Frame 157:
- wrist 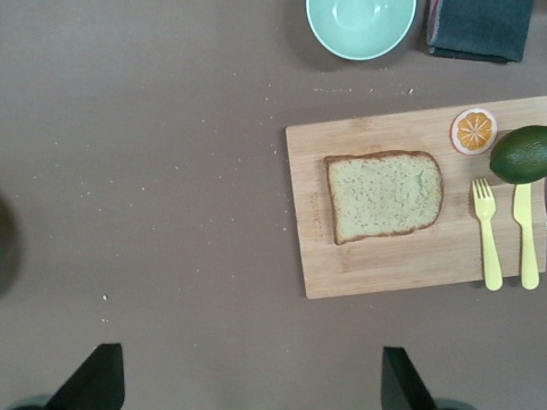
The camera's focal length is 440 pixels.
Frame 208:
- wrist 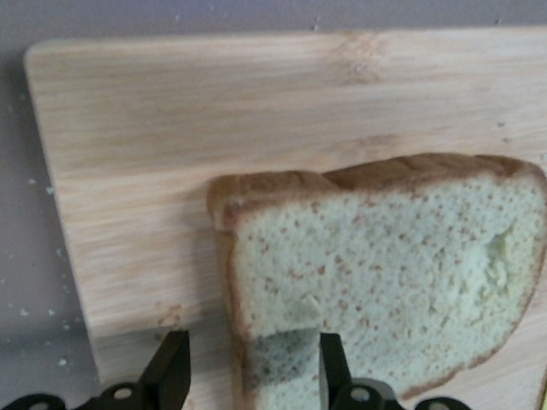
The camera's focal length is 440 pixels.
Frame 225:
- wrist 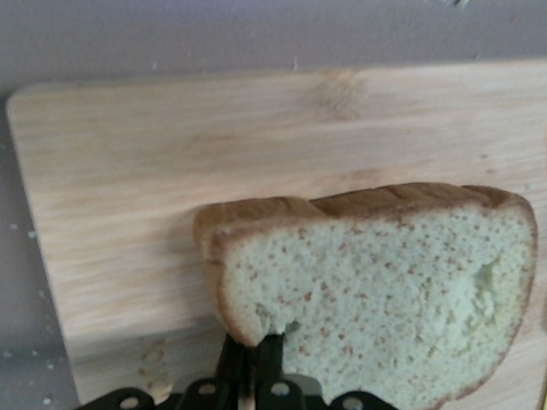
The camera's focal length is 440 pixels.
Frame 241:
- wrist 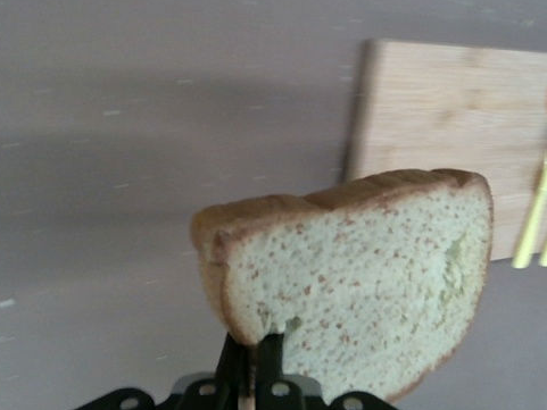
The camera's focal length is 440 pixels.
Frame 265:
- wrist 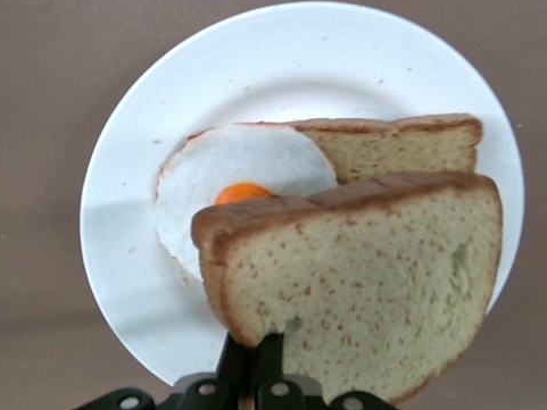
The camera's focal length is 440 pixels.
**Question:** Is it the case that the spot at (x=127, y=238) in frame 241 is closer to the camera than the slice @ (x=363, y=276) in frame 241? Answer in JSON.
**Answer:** {"value": false}

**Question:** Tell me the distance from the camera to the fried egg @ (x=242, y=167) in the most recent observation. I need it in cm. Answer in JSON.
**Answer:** {"value_cm": 20.9}

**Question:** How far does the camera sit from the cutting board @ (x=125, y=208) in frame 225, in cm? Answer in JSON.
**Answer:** {"value_cm": 13.8}

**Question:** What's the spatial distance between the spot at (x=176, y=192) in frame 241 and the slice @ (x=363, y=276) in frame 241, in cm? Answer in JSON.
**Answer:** {"value_cm": 22.2}

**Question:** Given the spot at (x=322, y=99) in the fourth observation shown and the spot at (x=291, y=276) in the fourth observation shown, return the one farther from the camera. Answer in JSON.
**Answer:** {"value": "spot at (x=322, y=99) in the fourth observation shown"}

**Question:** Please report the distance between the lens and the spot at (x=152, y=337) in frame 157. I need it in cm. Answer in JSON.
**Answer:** {"value_cm": 65.3}

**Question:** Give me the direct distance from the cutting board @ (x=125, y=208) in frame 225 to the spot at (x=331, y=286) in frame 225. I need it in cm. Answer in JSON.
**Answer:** {"value_cm": 7.2}

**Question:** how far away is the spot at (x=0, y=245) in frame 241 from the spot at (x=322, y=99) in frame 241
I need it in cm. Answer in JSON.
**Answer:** {"value_cm": 26.9}

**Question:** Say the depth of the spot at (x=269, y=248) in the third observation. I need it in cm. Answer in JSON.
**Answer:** {"value_cm": 13.8}

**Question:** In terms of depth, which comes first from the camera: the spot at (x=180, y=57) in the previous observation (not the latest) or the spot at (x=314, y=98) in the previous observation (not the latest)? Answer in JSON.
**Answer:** {"value": "spot at (x=180, y=57) in the previous observation (not the latest)"}

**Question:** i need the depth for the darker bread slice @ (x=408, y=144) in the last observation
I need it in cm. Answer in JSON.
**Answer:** {"value_cm": 20.6}

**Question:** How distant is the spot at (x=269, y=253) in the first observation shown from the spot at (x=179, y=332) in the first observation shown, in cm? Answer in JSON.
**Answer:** {"value_cm": 18.3}

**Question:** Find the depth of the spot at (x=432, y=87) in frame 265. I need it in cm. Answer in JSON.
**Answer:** {"value_cm": 20.8}

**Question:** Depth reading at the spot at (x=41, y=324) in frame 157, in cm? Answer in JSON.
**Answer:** {"value_cm": 65.5}

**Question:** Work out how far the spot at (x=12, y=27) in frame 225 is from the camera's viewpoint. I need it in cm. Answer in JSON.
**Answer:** {"value_cm": 12.3}

